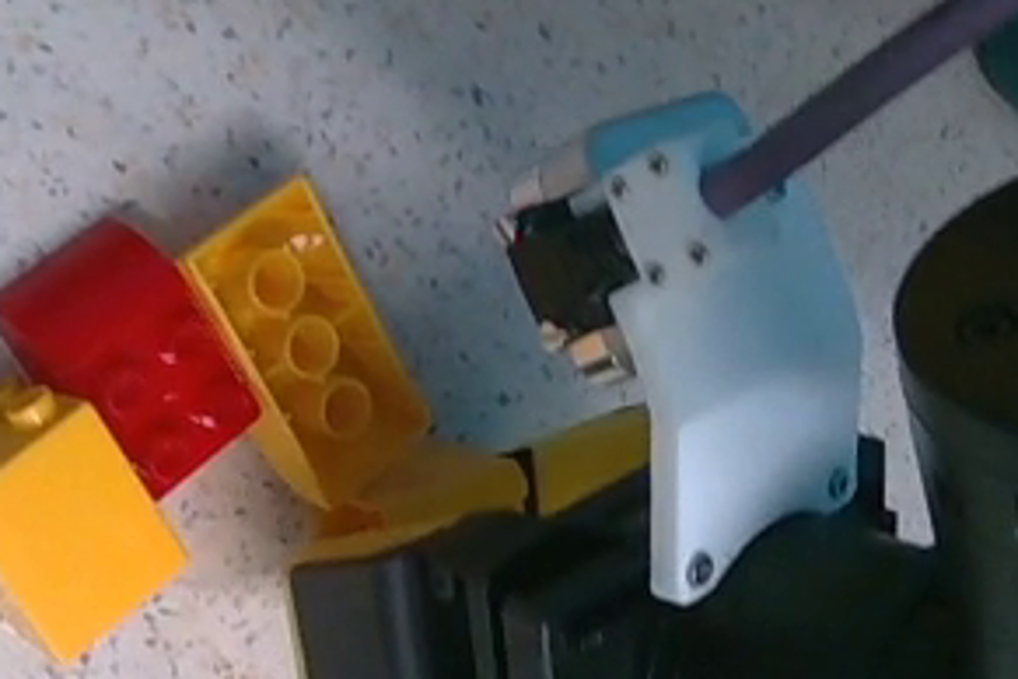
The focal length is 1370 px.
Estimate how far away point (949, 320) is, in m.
0.147
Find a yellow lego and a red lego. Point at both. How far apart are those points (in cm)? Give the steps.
Yellow lego: at (33, 498), depth ≈ 24.1 cm
Red lego: at (103, 323), depth ≈ 25.7 cm
Difference across the image ≈ 3.4 cm
Depth difference = 25.7 - 24.1 = 1.6 cm
Straight-line distance = sqrt(difference across the image^2 + depth difference^2) = sqrt(3.4^2 + 1.6^2) = 3.8 cm
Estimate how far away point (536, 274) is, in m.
0.226
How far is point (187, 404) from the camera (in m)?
0.268
